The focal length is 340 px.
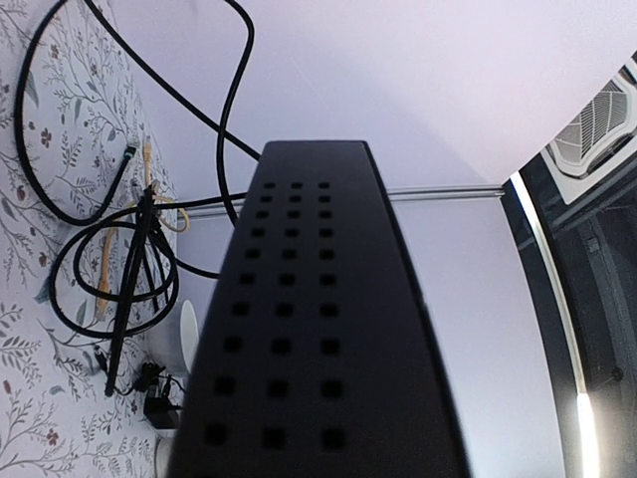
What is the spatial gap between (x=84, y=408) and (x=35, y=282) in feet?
0.403

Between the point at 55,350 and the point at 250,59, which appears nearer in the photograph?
the point at 55,350

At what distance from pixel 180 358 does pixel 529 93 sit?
0.783 metres

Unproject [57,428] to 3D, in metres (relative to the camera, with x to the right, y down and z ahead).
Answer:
(-0.197, 0.149, 0.177)

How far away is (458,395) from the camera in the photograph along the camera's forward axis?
705 mm

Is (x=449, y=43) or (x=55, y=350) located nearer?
(x=55, y=350)

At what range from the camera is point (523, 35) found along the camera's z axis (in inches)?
17.18

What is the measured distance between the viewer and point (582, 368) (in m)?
1.498

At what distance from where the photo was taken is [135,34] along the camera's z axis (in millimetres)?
364

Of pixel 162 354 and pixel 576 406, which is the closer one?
pixel 162 354

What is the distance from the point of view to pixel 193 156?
0.642m

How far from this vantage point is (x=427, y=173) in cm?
83.7

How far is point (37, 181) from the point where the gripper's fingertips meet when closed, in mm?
258

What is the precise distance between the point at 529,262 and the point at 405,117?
205.6 centimetres

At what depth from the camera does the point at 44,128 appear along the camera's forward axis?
21.0cm

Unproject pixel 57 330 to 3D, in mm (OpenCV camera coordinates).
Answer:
(-210, 78, 213)

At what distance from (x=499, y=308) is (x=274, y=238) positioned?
0.933 m

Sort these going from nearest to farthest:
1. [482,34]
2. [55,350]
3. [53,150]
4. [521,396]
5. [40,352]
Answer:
[40,352] < [55,350] < [53,150] < [482,34] < [521,396]

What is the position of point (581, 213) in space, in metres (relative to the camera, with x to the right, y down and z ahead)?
(1.689, -0.131, 1.694)

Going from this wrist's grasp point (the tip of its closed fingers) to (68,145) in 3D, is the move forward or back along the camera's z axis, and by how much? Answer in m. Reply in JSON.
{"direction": "forward", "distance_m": 0.159}

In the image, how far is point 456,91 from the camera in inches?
22.15

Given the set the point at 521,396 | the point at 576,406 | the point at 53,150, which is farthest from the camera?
the point at 576,406

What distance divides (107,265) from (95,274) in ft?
0.121

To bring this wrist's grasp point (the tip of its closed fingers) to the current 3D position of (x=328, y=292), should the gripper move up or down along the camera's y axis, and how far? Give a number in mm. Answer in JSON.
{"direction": "up", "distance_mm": 44}

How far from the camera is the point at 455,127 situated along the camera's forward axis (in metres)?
0.668

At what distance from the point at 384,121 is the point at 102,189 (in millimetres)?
512

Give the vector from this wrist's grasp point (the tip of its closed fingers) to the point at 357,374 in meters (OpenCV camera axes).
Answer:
(0.005, -0.036, -0.057)
